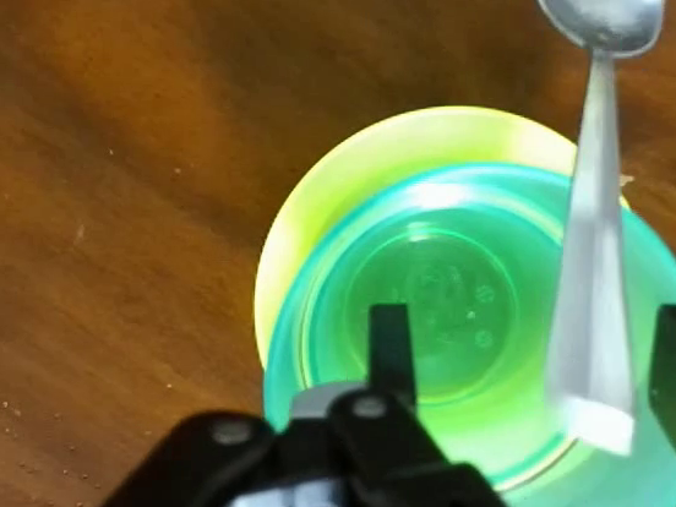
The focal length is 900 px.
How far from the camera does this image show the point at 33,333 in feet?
1.028

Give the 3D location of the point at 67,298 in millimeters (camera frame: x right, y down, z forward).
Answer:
(-93, 15, 313)

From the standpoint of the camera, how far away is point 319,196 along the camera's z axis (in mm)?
267

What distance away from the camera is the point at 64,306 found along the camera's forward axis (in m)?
0.313

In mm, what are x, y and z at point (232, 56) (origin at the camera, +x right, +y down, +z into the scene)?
(-36, -67, 310)

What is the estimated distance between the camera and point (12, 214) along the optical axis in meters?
0.312

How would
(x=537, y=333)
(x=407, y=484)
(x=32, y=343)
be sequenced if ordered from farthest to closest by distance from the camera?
(x=32, y=343) → (x=537, y=333) → (x=407, y=484)

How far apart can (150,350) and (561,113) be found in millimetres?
165

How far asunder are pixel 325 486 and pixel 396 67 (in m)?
0.216

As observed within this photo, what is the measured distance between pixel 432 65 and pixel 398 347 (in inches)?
7.24

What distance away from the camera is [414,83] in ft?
1.017

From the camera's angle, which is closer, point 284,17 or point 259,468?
point 259,468

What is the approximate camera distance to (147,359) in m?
0.313

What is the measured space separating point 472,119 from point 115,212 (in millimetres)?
128

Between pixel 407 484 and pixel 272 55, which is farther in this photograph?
pixel 272 55

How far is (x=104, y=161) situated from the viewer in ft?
1.022

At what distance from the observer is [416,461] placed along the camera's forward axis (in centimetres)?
10.7

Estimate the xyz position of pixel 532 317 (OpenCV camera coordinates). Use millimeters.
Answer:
(64, 21, 293)

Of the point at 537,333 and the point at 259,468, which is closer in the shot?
the point at 259,468

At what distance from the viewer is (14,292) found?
313 mm

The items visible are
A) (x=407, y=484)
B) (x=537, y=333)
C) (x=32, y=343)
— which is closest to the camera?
(x=407, y=484)

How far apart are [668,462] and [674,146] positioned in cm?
16.3

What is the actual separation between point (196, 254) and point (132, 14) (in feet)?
0.277
